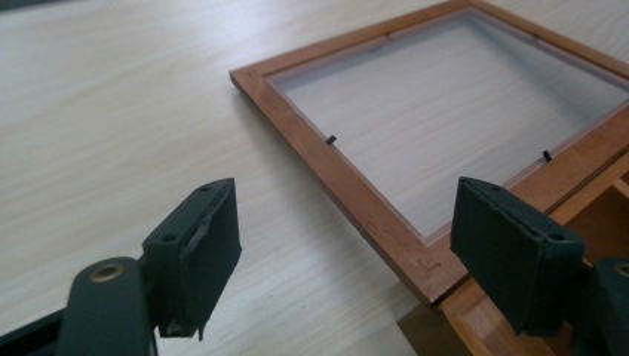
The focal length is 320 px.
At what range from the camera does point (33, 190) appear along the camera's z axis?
189mm

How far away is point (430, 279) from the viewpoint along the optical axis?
0.139m

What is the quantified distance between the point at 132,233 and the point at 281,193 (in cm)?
8.8

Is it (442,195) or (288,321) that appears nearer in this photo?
(288,321)

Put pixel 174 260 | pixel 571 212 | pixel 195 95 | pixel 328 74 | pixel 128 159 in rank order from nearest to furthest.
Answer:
pixel 174 260
pixel 571 212
pixel 128 159
pixel 195 95
pixel 328 74

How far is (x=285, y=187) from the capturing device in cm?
20.7

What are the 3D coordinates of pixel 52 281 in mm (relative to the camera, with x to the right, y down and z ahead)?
(-136, 53, 165)

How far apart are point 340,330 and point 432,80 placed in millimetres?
213

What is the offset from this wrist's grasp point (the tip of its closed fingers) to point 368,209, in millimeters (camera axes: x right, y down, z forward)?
(18, 8, 49)

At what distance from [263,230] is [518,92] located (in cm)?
25.1

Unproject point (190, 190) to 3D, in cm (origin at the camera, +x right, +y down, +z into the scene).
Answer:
(-7.7, 0.8, 19.9)

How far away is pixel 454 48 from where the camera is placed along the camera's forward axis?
303mm

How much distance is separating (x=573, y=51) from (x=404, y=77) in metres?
0.138

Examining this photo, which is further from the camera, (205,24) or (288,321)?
(205,24)

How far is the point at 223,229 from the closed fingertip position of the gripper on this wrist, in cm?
4.5

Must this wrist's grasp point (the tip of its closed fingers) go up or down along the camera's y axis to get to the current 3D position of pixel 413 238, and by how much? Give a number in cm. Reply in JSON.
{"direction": "down", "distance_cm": 2.1}

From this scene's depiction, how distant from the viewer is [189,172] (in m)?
0.205

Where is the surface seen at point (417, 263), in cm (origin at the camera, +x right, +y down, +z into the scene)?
(4.6, 3.8, 14.4)

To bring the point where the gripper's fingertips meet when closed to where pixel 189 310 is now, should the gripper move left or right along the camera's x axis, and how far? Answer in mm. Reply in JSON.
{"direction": "left", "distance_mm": 36}

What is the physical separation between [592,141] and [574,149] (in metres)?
0.015

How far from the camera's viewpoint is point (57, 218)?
182 mm

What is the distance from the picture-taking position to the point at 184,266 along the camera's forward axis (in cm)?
6.5

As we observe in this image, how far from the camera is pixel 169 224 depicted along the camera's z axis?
0.071 m

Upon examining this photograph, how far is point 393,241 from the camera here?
15.2 cm

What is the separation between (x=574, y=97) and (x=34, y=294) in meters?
0.416

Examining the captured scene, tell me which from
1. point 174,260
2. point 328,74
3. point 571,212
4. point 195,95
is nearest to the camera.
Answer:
point 174,260

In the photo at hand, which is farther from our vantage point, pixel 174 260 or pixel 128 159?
pixel 128 159
